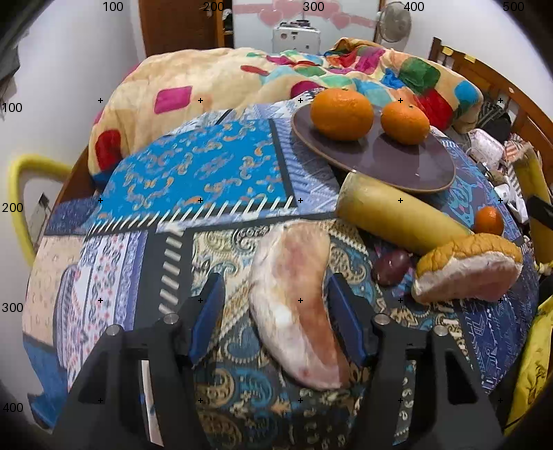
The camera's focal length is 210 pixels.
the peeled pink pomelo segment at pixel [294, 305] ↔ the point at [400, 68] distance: 836 mm
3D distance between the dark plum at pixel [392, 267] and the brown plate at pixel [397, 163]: 129 mm
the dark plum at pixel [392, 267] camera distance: 116 mm
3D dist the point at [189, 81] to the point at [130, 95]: 178 mm
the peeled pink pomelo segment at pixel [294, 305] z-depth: 94 mm
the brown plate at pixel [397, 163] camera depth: 190 mm
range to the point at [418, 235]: 114 mm
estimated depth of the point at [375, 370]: 49 mm
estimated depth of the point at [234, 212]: 155 mm
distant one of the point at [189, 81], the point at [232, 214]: The point at [189, 81]
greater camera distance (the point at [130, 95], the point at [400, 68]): The point at [400, 68]
